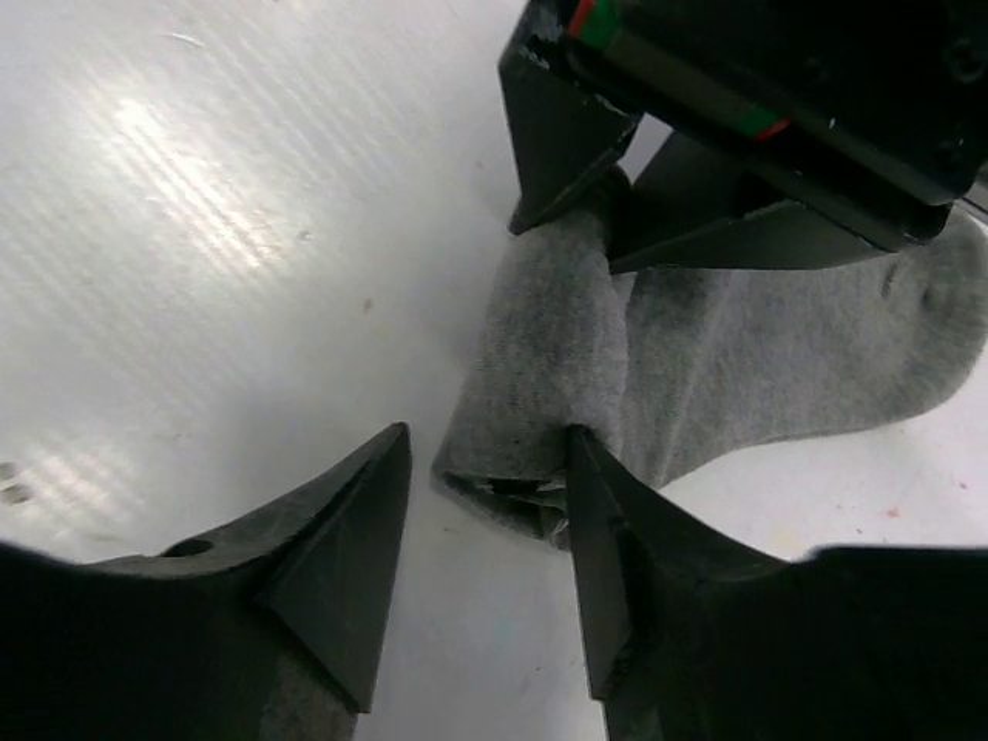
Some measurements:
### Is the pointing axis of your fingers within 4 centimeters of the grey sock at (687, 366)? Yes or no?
No

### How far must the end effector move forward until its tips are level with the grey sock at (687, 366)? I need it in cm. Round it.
3 centimeters

